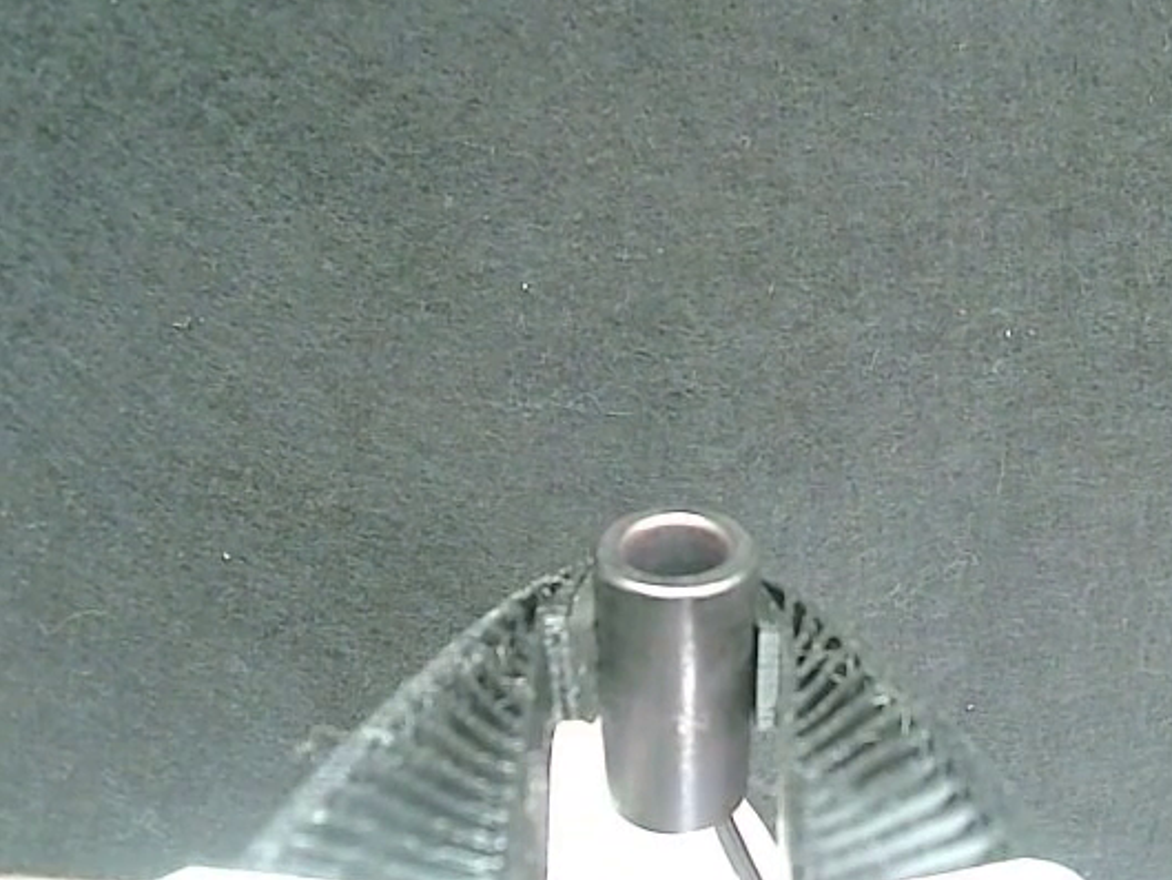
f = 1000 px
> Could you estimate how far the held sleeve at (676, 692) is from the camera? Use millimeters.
120
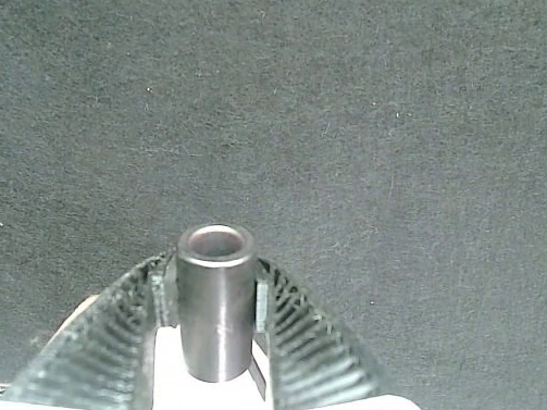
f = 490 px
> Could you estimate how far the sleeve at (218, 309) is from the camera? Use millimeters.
119
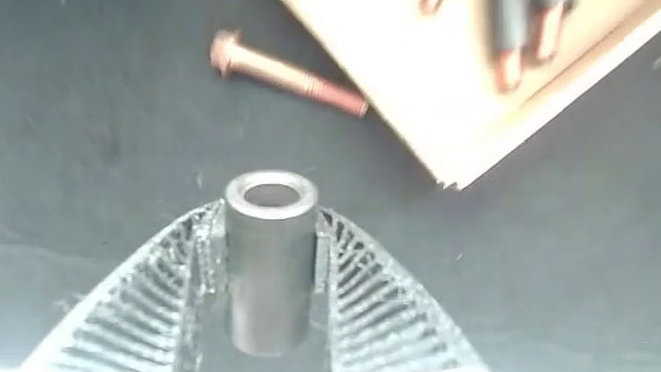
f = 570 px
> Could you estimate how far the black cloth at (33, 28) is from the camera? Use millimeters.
281
